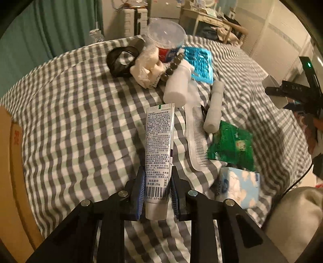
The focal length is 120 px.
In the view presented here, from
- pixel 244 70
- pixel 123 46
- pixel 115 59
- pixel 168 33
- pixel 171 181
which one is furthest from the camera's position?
pixel 244 70

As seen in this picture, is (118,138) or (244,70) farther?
(244,70)

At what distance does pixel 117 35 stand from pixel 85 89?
1742 millimetres

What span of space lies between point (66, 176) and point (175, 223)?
5.44 inches

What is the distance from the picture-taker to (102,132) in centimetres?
14.6

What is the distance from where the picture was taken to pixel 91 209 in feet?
0.199

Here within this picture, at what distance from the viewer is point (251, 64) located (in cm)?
29.6

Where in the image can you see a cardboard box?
[12,162]

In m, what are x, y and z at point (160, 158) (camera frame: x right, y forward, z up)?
(0.003, 0.108, -0.018)

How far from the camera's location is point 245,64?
0.283 meters

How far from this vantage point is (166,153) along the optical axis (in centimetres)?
10.7

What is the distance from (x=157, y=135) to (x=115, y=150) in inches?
2.20

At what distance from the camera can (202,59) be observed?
0.214 meters

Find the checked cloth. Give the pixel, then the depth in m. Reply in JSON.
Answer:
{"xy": [81, 121], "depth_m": 0.150}

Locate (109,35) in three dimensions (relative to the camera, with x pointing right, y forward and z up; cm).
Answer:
(-64.8, 118.1, 139.7)

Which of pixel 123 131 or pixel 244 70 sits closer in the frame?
pixel 123 131

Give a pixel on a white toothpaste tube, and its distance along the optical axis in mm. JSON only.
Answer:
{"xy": [159, 132], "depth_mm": 115}

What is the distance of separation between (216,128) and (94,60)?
256 mm

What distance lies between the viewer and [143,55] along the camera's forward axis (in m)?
0.135

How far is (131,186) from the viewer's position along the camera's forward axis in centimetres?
8.9
